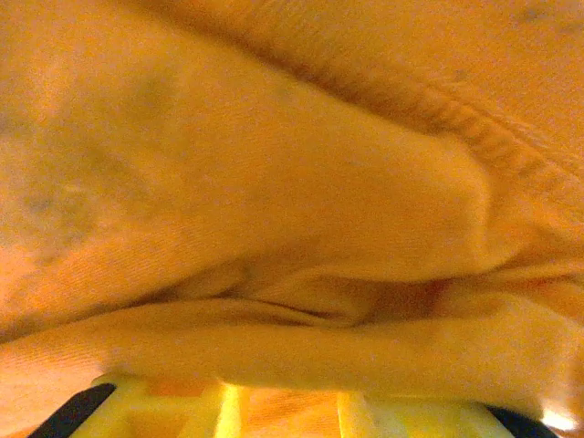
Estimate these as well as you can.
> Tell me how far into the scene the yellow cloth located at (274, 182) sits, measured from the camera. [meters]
0.079 meters, roughly.
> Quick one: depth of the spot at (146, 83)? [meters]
0.073 meters or so.
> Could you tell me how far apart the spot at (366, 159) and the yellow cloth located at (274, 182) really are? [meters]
About 0.020 meters apart.
